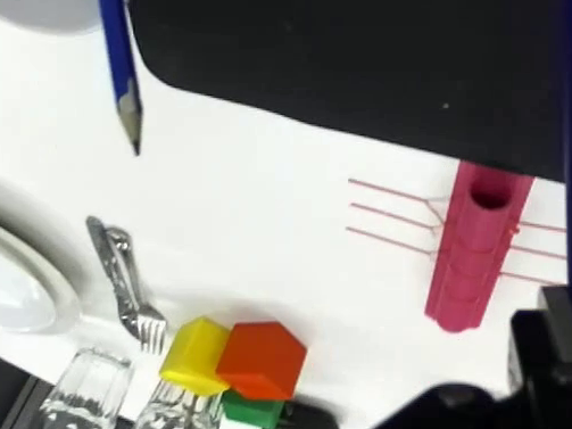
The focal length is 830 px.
**Is the point at column 469, row 341 farther from the camera than the blue pencil at column 115, row 23?**
Yes

**Quick one: the point at column 549, row 68 or the point at column 165, row 85, which is farther out from the camera?**
The point at column 165, row 85

**Tell me the distance from the camera to the point at column 455, row 180. In mm, please. A rough figure will do.**
463 mm

**depth from camera for the point at column 50, row 318
In mm, please. A rough figure will do.**
764 mm

**Camera-to-point at column 46, row 305 range? In mm, please. A rough figure will do.**
744 mm

**how far away is the point at column 316, row 27 from the camera in this shot
In mm, please. A rough figure will do.**
413 mm

**So how far is the blue pencil at column 115, row 23 from the point at column 165, row 85? In mm, please. A rough figure will do.**
226 mm

**need distance the point at column 469, row 341 to the point at column 549, row 68
In mm, please. A rough figure will do.**
298 mm

